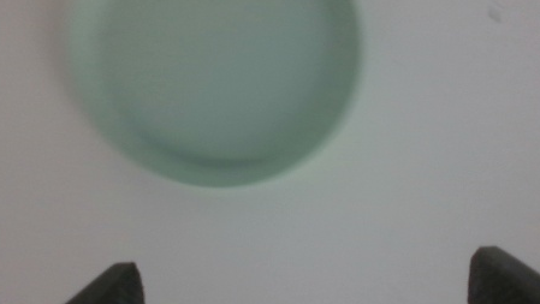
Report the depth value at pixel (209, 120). 35.8 centimeters
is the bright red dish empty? The dish is pale green, not bright red, and it looks empty.
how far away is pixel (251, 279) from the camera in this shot 34.2 centimeters
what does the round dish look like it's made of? probably plastic
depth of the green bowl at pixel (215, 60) 36.5 centimeters
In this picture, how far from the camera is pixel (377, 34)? 36.8 centimeters
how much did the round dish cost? can't tell from a photo
